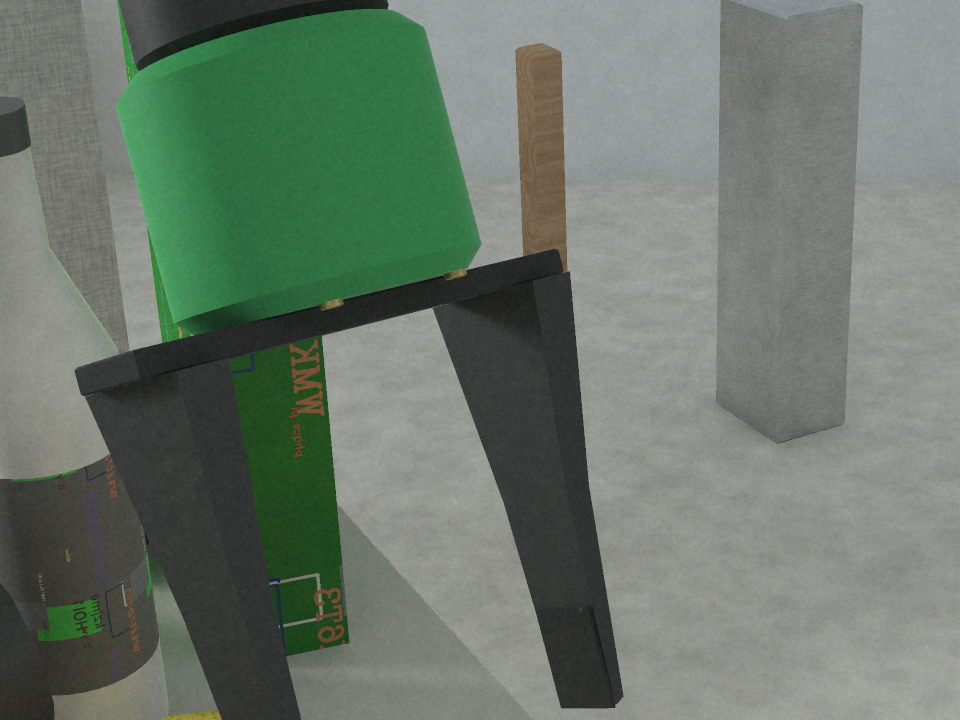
the spot at pixel <377, 330> range from camera (cm)	310.7
the spot at pixel <97, 631> camera range (cm)	79.4
range to the spot at pixel <369, 199> (cm)	35.6
camera depth of the spot at pixel <176, 349> (cm)	34.6
direct distance the spot at pixel <813, 397>–the spot at pixel <284, 143> (cm)	236.3
depth to the spot at pixel <284, 143> (cm)	35.2
range to the spot at pixel <169, 323> (cm)	93.6
d(the spot at pixel <176, 349>, the spot at pixel <369, 199>) (cm)	4.8
